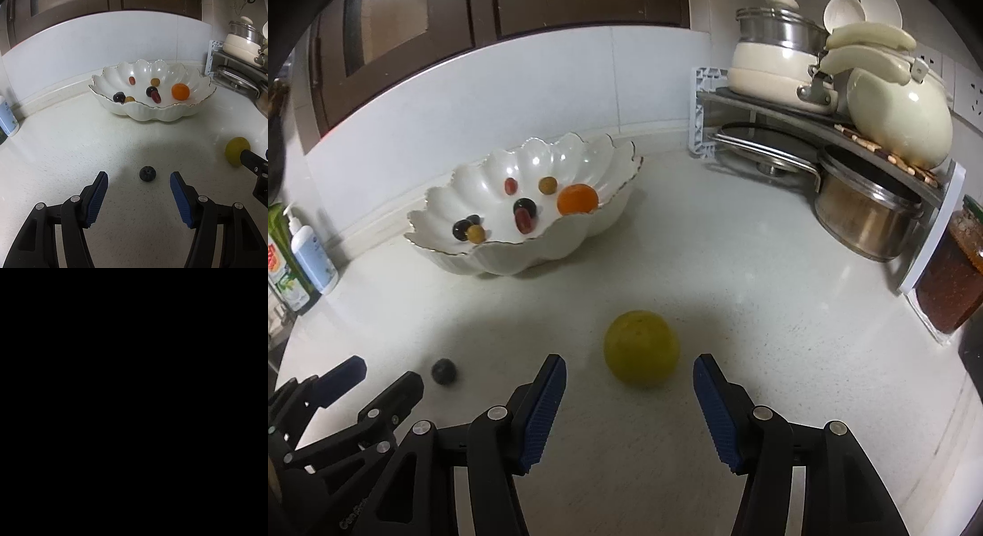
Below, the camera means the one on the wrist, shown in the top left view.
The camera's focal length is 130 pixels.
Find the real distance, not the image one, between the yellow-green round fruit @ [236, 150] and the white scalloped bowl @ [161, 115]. about 13.4 cm
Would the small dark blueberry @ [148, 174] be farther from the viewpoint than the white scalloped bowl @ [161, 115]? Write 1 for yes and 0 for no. 0
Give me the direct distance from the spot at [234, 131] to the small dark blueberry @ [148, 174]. about 21.7 cm
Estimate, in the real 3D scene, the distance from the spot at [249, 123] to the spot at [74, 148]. about 41.9 cm
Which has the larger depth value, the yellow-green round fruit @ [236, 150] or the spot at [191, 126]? the spot at [191, 126]
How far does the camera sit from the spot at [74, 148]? about 22.3 cm
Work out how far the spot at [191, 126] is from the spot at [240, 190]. about 15.6 cm
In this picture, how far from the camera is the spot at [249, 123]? about 24.1 cm
